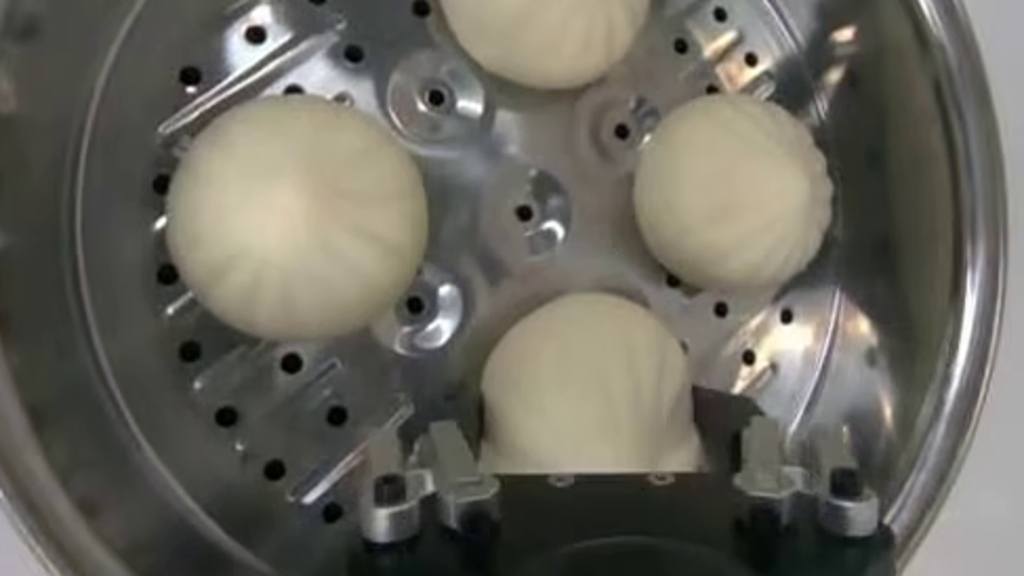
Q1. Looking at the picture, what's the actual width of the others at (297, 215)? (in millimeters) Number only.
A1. 73

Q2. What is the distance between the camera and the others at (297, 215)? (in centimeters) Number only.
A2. 18.9

